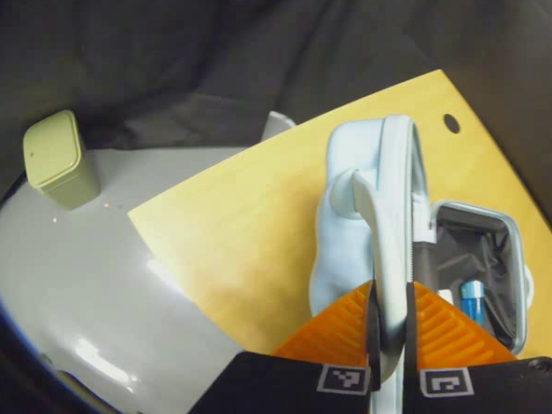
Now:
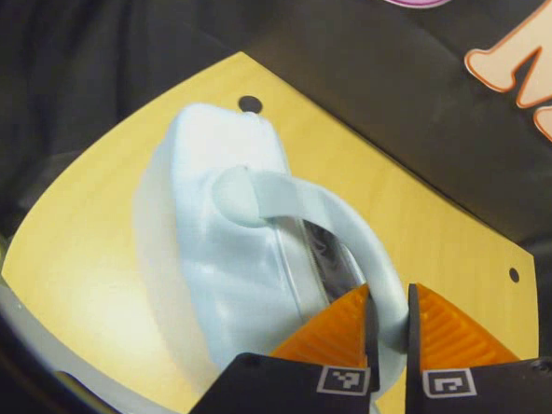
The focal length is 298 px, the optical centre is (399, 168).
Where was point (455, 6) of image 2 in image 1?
out of view
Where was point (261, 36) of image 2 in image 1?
[465, 65]
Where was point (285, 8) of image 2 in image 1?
[508, 53]
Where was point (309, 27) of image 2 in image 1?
[523, 76]
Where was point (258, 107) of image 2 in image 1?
[456, 128]
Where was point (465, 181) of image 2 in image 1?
out of view
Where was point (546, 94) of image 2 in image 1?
out of view
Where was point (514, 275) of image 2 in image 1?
out of view
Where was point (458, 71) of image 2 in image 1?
out of view
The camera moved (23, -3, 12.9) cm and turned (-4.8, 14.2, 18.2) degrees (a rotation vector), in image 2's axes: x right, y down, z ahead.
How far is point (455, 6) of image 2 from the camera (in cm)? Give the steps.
In image 1: out of view, so can't triangulate
Depth ≈ 46.3 cm
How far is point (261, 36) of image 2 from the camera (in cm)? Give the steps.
In image 1: (465, 65)
Lens distortion: too large to triangulate
Depth ≈ 58.6 cm
